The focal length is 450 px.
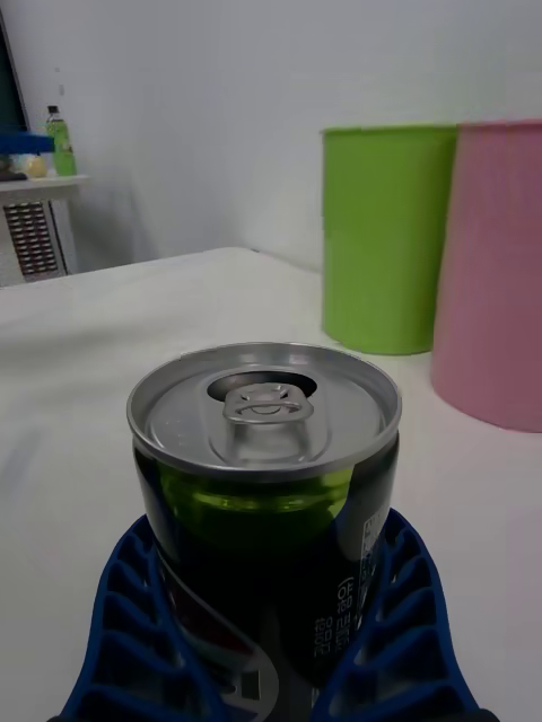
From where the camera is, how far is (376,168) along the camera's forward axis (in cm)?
39.2

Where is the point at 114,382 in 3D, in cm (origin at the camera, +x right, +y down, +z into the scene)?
(-15.1, 1.9, 44.2)

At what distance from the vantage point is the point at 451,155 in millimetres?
373

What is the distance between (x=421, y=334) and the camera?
0.464 meters

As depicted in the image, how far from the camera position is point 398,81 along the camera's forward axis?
0.531m

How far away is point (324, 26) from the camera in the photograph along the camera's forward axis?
1.975ft

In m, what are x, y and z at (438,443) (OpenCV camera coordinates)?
(0.132, 0.061, 0.339)

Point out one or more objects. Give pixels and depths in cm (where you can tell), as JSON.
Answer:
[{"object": "pink bin", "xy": [498, 281], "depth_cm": 31.3}, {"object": "lime green bin", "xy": [383, 236], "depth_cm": 42.0}, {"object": "aluminum can", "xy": [262, 419]}]

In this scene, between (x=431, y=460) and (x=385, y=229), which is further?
(x=385, y=229)

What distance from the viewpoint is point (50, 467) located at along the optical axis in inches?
13.03

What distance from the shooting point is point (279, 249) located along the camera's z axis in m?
0.853

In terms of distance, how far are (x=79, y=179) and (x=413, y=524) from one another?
154.2 cm

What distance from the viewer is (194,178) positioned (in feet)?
3.502

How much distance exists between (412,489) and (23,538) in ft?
0.824

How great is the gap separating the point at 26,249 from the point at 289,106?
3.887ft

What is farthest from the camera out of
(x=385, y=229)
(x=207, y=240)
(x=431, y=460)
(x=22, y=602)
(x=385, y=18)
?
(x=207, y=240)

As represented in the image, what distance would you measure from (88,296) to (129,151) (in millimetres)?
910

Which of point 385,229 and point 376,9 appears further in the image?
point 376,9
